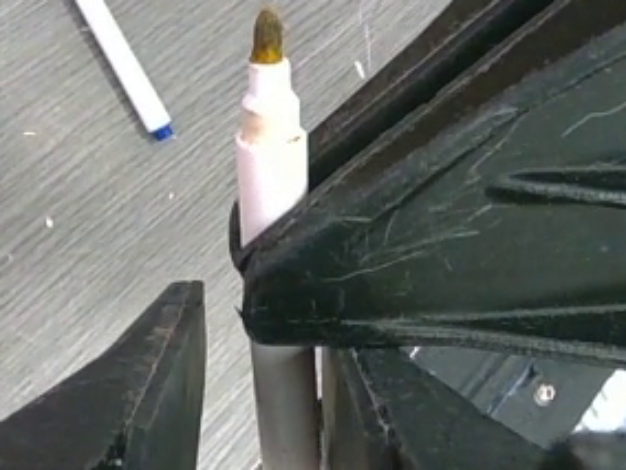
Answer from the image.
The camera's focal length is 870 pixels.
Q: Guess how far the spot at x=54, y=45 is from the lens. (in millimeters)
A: Approx. 317 millimeters
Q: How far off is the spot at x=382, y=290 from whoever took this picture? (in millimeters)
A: Approx. 112 millimeters
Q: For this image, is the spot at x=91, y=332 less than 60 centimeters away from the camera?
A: Yes
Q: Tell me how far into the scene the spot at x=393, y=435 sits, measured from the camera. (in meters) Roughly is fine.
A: Approx. 0.08 meters
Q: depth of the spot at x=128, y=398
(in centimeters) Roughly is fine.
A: Approx. 9 centimeters
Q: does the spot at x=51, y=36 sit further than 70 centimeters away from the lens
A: No
